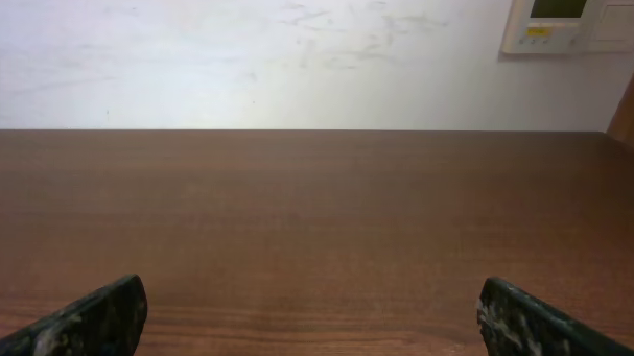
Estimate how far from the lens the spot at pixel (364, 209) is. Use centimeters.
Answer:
42.6 cm.
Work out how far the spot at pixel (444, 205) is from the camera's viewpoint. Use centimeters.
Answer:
43.8 cm.
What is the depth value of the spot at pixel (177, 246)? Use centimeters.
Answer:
36.1 cm.
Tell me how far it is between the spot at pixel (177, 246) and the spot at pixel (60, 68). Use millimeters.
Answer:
421 mm.
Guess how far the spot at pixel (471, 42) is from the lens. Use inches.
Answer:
22.3 in.
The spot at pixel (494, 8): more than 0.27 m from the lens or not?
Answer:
Yes.
